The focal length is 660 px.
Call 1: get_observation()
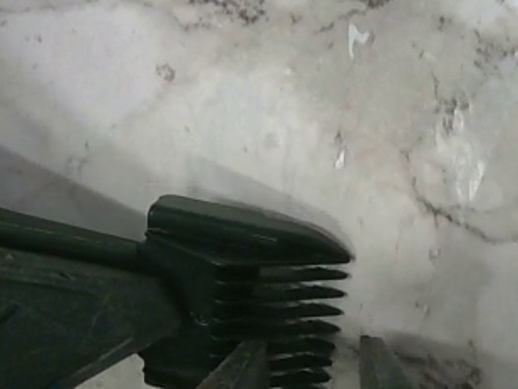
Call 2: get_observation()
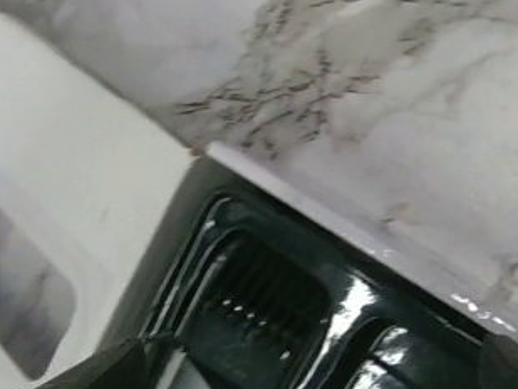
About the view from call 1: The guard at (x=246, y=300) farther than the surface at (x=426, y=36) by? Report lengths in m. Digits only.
0.023
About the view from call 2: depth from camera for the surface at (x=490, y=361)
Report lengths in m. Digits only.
0.129
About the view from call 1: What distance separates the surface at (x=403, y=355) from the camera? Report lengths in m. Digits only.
0.147
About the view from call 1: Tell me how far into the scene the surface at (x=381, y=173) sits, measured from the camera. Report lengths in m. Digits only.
0.141
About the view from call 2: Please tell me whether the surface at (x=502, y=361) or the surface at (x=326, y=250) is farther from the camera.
surface at (x=326, y=250)
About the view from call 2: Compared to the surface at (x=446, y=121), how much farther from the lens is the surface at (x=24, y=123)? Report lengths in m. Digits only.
0.046
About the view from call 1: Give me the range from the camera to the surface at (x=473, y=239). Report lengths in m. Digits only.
0.132
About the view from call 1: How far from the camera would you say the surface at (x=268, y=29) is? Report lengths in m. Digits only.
0.150
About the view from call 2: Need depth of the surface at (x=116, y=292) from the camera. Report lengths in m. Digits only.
0.250
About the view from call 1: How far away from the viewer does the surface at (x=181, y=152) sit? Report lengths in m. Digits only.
0.171
